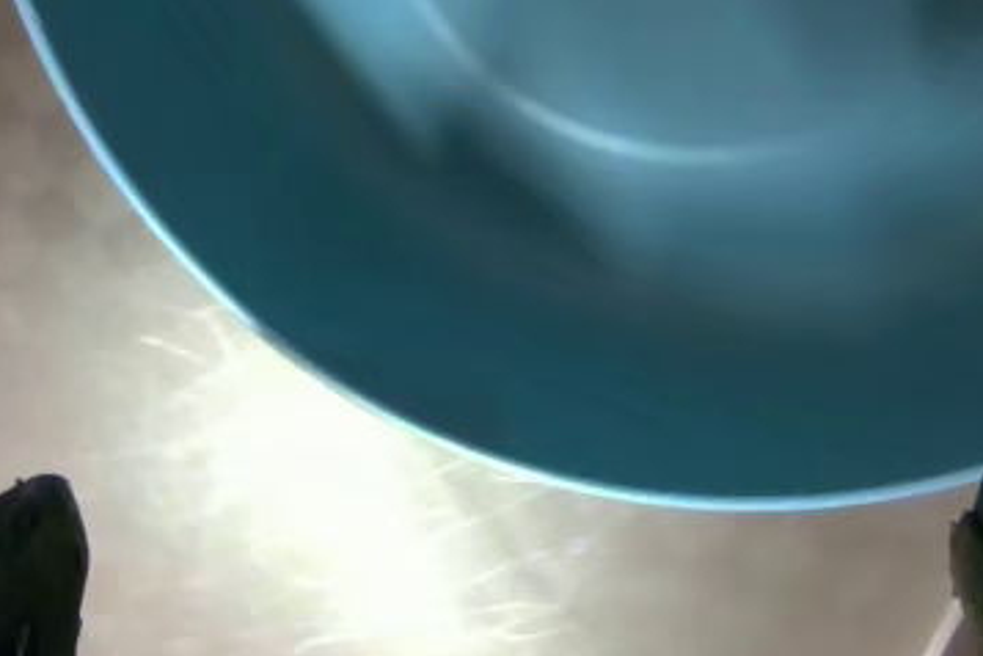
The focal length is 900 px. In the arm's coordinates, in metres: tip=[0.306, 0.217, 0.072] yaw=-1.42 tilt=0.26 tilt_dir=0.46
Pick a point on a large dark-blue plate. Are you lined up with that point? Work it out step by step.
Large dark-blue plate: at (681, 95)
Going straight down, the gripper lands at: (530, 403)
Error right in the picture ≈ 0.025 m
Error up in the picture ≈ 0.046 m
Picture right, in the arm's axes = (cos(yaw), sin(yaw)) = (cos(-1.42), sin(-1.42)) = (0.150, -0.989)
Picture up, in the arm's axes = (-sin(yaw), cos(yaw)) = (0.989, 0.150)
Move = error right * picture right + error up * picture up = 0.025 * (0.150, -0.989) + 0.046 * (0.989, 0.150) = (0.049, -0.018) m
New position = tip + move = (0.306, 0.217) + (0.049, -0.018) = (0.355, 0.199) m
Distance to move = sqrt(0.049^2 + (-0.018)^2) = 0.052 m
Lined up (within 0.02 m)? 0.052 >= 0.02, so no
